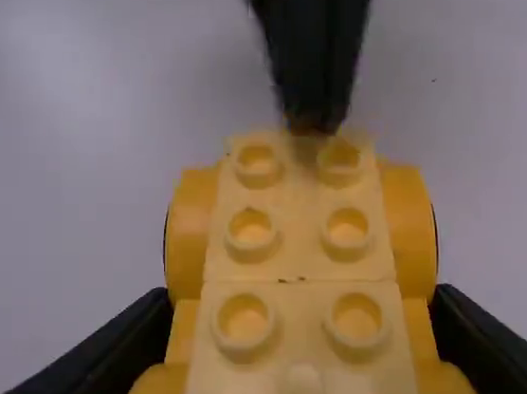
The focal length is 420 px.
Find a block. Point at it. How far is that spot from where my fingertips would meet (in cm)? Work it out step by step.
Where the fingertips would meet: at (303, 309), depth ≈ 9.5 cm
Block: at (307, 343), depth ≈ 6.0 cm
Forward = object depth - fingertip depth = 6.0 - 9.5 = -3.5 cm
Right of the fingertips ≈ 0.0 cm
Down from the fingertips ≈ -0.8 cm
Straight-line distance = √(forward² + right² + down²) = √((-3.5)² + 0.0² + (-0.8)²) = 3.6 cm
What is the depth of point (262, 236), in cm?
7.5
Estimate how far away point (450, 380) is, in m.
0.063
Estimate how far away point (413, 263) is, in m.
0.082
